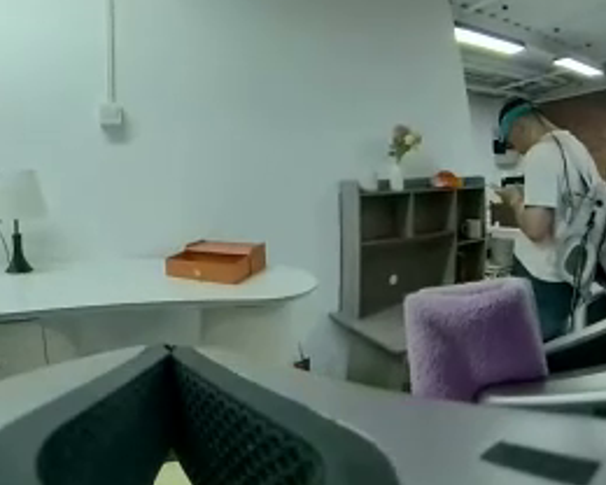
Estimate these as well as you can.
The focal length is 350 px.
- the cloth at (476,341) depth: 163 millimetres
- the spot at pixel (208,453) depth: 86 millimetres
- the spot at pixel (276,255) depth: 1549 millimetres
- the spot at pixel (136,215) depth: 1247 millimetres
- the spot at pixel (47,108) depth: 1014 millimetres
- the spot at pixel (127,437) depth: 77 millimetres
